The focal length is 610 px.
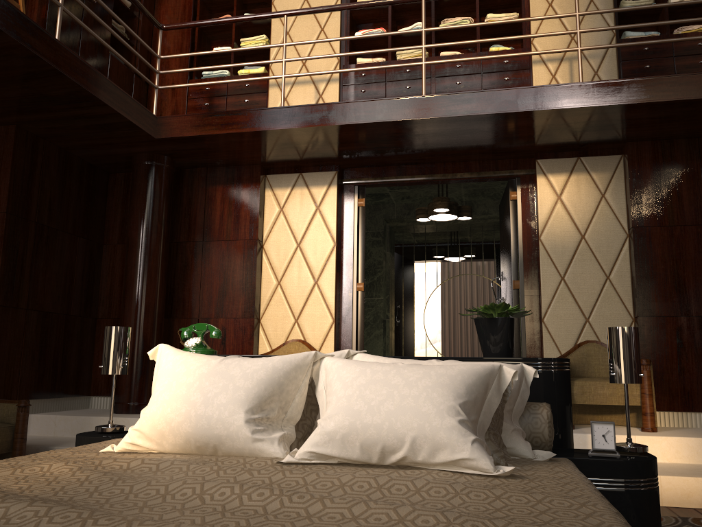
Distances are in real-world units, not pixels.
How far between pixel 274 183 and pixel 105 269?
1550mm

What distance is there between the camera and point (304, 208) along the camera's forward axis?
15.7ft

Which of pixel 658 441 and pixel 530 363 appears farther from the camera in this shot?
pixel 658 441

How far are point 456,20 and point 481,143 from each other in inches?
50.3

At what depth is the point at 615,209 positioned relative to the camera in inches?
168

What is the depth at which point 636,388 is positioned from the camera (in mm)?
3632

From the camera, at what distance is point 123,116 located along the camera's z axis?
3.94 meters

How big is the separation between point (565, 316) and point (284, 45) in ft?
8.95

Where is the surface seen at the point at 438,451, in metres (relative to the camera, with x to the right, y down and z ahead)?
(0.20, 0.43, 1.39)

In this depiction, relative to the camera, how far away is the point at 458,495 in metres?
1.12

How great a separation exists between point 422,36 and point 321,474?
345 cm

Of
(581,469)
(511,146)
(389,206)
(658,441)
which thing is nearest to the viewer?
(581,469)

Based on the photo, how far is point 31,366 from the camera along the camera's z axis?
4175mm

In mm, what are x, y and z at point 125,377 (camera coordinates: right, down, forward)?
(-1614, 810, 4343)

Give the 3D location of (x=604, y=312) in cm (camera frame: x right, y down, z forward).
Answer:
(174, 34, 417)

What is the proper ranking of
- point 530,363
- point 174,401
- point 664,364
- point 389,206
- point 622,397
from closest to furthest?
point 174,401 < point 530,363 < point 622,397 < point 664,364 < point 389,206

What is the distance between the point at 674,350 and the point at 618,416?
564mm

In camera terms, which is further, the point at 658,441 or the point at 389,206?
the point at 389,206

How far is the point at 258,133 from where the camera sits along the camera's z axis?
419 centimetres

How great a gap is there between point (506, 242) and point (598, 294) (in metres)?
0.89

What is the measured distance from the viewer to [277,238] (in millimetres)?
4781

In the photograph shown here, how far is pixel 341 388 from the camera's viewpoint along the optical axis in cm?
153

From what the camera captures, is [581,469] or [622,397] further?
[622,397]
